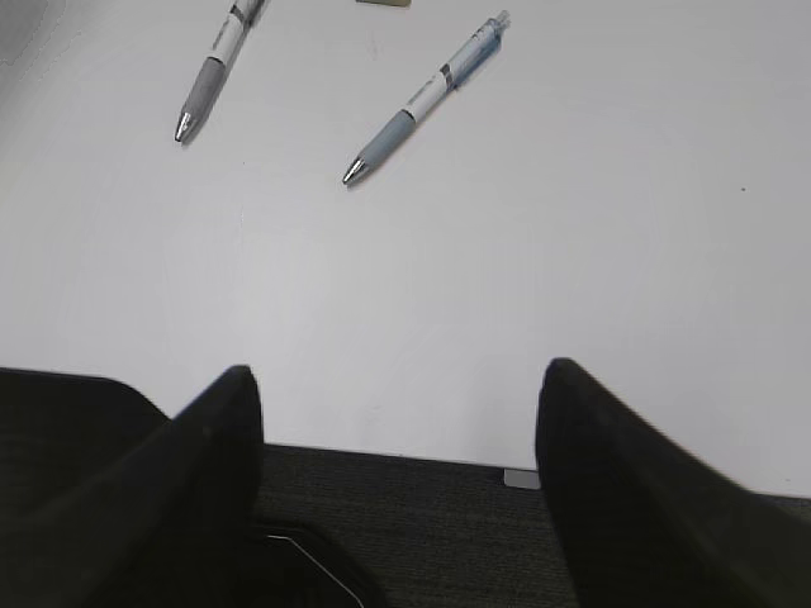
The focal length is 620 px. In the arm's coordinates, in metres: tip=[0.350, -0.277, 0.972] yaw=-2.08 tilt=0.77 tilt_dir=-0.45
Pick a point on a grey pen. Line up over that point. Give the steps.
Grey pen: pixel (485, 41)
Spot straight below the gripper: (418, 464)
Error right in the image ≈ 0.044 m
Error up in the image ≈ 0.237 m
Image right, in the arm's axes = (cos(yaw), sin(yaw)) = (cos(-2.08), sin(-2.08)) = (-0.487, -0.873)
Image up, in the arm's axes = (-sin(yaw), cos(yaw)) = (0.873, -0.487)
Move = error right × image right + error up × image up = 0.044 × (-0.487, -0.873) + 0.237 × (0.873, -0.487) = (0.185, -0.154) m
Goal = tip + move = (0.350, -0.277) + (0.185, -0.154) = (0.535, -0.431) m
Distance to move = √(0.185² + (-0.154)²) = 0.241 m
Lined up to begin with (within 0.02 m)? 0.241 ≥ 0.02, so no
